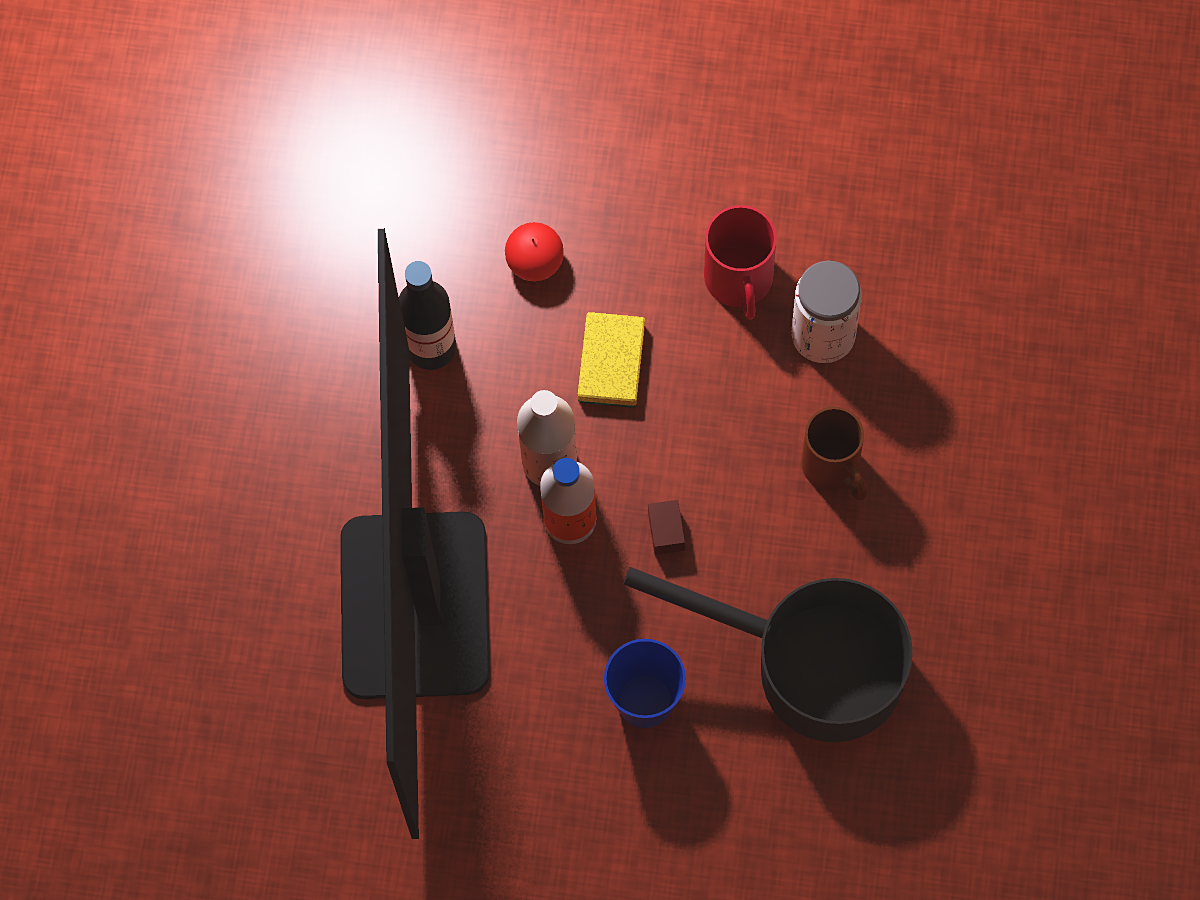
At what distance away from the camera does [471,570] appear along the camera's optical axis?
150.16 inches

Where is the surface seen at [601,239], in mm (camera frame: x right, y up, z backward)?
(2, 254, -3958)

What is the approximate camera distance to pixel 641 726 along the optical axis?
374.7 centimetres

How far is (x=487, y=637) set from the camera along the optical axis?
3.788 metres

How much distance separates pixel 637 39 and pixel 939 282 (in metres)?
0.485

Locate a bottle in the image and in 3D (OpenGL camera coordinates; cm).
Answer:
[427, 318], at (-19.8, 15.1, -376.5)

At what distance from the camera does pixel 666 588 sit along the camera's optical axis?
3692mm

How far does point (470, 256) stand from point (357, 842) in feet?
2.384

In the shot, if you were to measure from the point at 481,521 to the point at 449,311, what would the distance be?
24.9cm

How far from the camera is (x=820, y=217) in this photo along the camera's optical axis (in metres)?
3.963

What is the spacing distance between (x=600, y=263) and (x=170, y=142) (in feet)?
1.805

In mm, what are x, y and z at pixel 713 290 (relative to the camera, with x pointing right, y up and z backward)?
(135, 190, -3912)

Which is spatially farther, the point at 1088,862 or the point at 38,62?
the point at 38,62

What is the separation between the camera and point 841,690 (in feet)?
12.355

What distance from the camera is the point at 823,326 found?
378.3cm

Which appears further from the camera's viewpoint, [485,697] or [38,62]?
[38,62]

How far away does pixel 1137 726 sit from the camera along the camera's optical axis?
3.750 m
